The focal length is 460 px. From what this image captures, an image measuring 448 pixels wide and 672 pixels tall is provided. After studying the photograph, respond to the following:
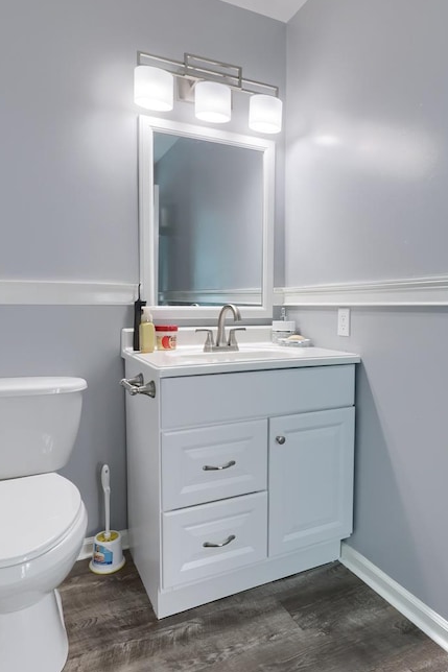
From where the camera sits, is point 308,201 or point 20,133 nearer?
point 20,133

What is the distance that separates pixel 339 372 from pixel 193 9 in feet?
5.36

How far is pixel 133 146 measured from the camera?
1.86 m

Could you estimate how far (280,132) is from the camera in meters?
2.11

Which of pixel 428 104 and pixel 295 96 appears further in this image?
pixel 295 96

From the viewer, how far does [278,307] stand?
86.6 inches

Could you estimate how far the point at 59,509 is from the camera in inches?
51.8

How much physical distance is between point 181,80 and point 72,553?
1.77 metres

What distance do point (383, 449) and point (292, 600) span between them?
606 mm

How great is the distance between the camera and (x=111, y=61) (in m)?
1.80

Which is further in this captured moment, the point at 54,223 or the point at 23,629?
the point at 54,223

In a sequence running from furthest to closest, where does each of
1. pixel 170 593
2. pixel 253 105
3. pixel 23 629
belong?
pixel 253 105, pixel 170 593, pixel 23 629

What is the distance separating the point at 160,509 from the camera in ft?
4.70

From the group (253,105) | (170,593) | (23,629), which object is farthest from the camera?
(253,105)

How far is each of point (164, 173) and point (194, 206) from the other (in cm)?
18

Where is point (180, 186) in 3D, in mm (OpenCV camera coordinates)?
(-180, -635, 1936)

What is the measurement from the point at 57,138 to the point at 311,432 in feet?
4.69

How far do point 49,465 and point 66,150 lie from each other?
1151mm

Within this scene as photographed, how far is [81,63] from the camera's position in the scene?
5.75 feet

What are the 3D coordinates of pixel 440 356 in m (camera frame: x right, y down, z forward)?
(0.66, 0.06, 1.34)

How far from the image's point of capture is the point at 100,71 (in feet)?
5.86

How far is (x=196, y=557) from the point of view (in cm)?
149

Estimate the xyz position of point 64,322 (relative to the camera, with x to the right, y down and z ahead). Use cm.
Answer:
(-60, -5, 179)
